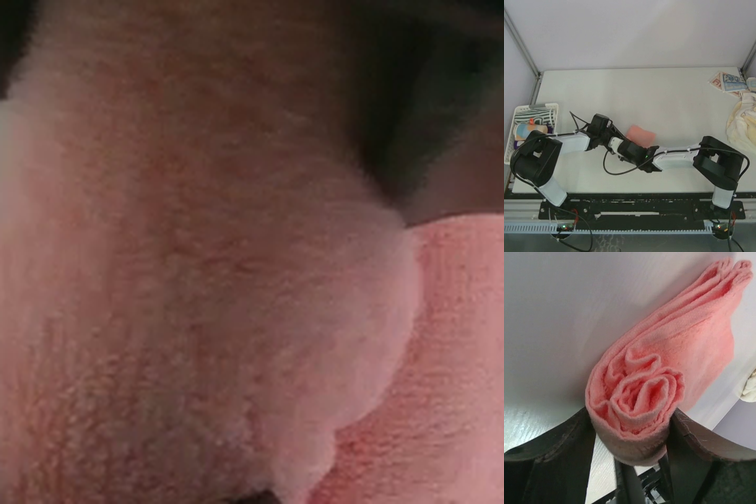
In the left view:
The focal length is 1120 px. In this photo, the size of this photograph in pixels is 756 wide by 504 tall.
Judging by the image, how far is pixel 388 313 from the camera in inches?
4.95

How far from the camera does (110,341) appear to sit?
0.114m

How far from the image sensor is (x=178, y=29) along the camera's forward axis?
109 mm

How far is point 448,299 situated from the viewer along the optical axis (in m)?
0.168

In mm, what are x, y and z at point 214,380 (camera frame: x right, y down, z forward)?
(-4, 13, 117)

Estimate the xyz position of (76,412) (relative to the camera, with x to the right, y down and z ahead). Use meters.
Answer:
(-0.018, 0.017, 0.115)

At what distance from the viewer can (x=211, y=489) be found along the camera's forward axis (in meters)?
0.120

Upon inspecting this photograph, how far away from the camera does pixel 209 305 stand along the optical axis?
0.376 feet

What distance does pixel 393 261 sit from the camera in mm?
123

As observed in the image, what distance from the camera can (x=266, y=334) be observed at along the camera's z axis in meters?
0.117

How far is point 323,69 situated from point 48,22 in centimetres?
2.8

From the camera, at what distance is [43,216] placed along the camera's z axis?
112 mm

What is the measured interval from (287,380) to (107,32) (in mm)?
40

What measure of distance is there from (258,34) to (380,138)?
16 millimetres

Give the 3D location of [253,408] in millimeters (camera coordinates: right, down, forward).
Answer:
(0, 17, 119)
